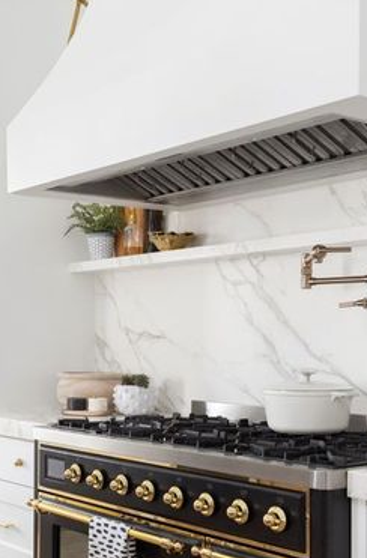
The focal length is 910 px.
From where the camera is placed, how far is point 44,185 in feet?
8.69

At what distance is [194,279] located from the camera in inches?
123

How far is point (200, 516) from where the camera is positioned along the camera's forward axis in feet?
6.75

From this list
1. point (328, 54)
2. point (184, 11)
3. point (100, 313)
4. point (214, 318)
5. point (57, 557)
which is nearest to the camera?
point (328, 54)

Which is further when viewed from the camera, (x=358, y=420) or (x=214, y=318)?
(x=214, y=318)

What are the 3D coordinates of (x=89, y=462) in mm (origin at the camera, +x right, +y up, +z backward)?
(-255, -498, -2441)

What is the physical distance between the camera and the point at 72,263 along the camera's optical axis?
351cm

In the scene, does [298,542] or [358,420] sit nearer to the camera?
[298,542]

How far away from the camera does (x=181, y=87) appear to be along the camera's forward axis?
83.3 inches

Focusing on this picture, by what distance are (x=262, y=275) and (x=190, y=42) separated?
93 centimetres

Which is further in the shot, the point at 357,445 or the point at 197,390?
the point at 197,390

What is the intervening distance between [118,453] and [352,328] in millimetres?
750

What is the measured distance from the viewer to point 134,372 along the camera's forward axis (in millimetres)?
3400

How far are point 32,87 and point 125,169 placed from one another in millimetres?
1212

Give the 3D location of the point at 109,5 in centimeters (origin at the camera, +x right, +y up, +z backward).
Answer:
(-20, 71, -247)

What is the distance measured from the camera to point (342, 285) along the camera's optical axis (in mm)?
2602

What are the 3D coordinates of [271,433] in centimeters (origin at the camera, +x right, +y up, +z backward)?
(22, -39, -231)

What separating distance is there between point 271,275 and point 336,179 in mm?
355

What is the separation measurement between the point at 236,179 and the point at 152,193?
1.15ft

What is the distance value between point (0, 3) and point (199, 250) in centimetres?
127

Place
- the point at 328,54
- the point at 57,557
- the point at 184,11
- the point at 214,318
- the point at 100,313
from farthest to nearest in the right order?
1. the point at 100,313
2. the point at 214,318
3. the point at 57,557
4. the point at 184,11
5. the point at 328,54

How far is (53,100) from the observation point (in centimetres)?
258

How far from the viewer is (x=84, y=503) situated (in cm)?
245
